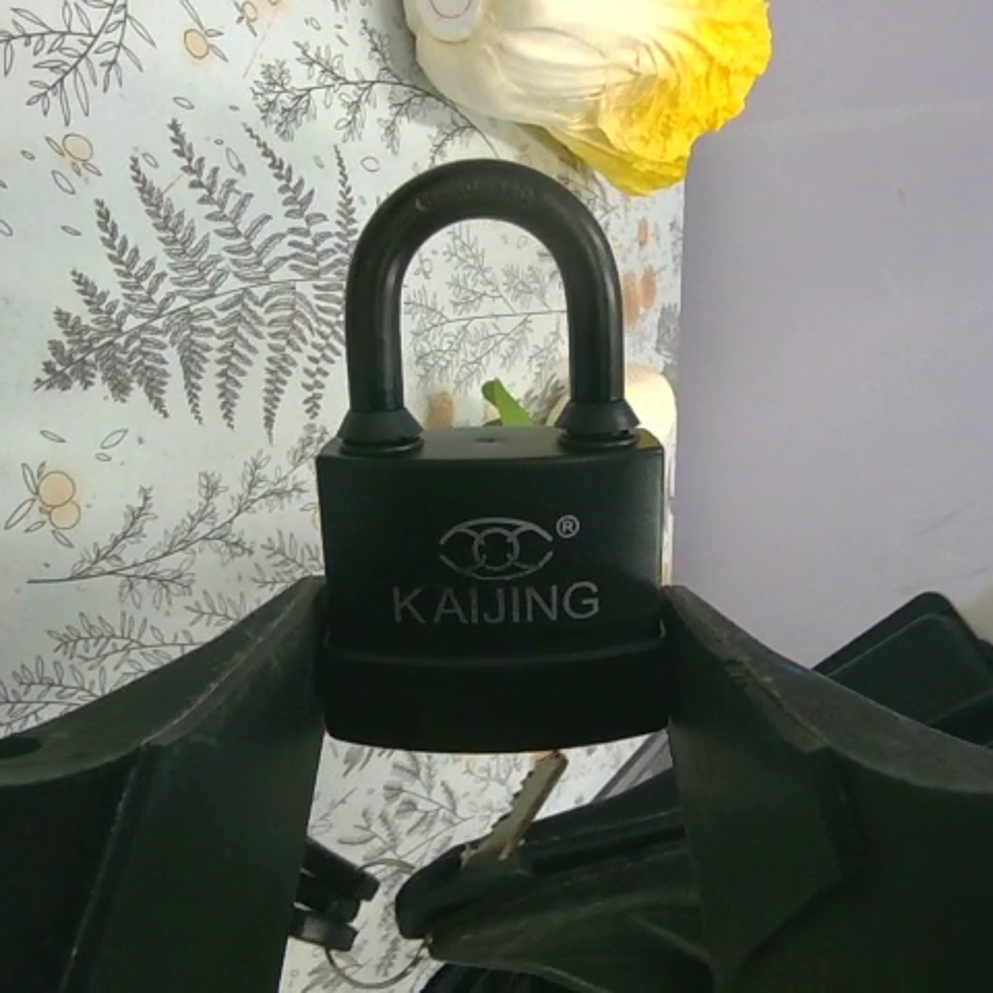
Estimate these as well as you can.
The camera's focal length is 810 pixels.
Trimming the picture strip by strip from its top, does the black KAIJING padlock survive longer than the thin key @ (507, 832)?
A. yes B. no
B
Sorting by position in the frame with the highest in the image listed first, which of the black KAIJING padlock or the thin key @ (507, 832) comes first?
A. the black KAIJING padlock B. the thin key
A
